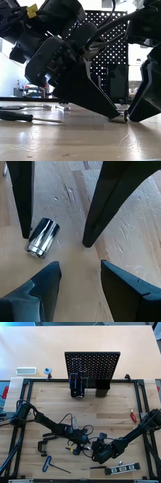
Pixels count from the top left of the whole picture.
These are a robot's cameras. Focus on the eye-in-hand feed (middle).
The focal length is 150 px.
How far do you have to raise or lower the gripper, in its own frame, to point straight at the socket located at x=42, y=238? (in metres) Roughly is fine. Use signs: + is down.
-0.02
What's the distance from my viewpoint to the socket located at x=42, y=238? (in metres) Roughly is fine.
0.10
Quick one: is the socket located at x=42, y=238 leftward of the tool tip?
Yes
